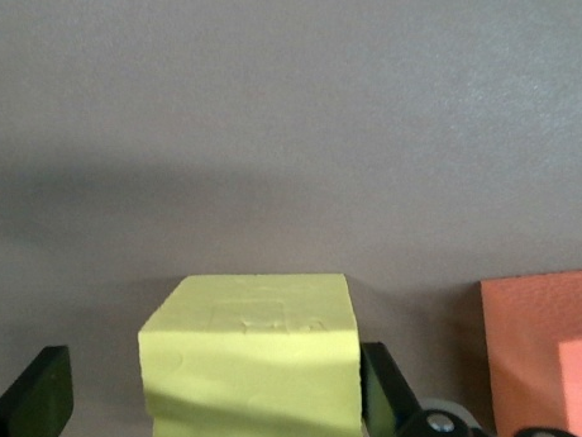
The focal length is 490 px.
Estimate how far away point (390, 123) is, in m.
0.185
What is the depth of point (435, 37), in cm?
18.1
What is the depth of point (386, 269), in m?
0.188
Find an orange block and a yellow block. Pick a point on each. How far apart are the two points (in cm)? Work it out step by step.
Orange block: pixel (569, 331), depth ≈ 13.5 cm
Yellow block: pixel (252, 356), depth ≈ 13.7 cm
Difference in the image plane ≈ 8.9 cm
Depth difference = 13.7 - 13.5 = 0.2 cm
Straight-line distance = √(difference in the image plane² + depth difference²) = √(8.9² + 0.2²) = 8.9 cm
